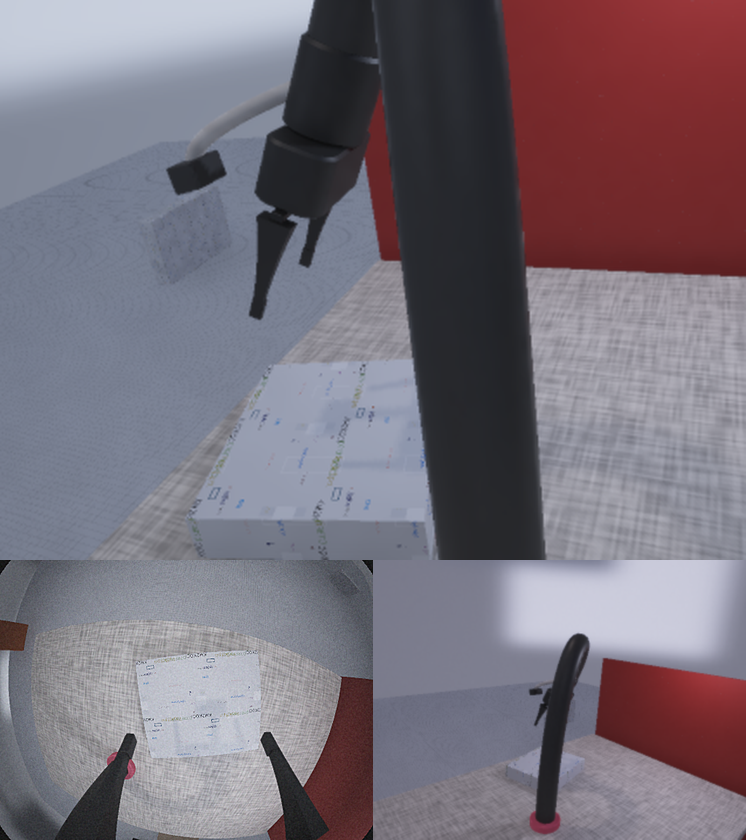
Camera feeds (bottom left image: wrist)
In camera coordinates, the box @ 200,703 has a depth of 26.0 centimetres.
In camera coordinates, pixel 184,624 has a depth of 28.0 centimetres.
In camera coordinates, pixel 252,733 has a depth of 26.3 centimetres.
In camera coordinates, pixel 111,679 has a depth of 31.2 centimetres.
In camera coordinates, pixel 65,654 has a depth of 30.9 centimetres.
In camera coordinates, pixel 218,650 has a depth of 28.6 centimetres.
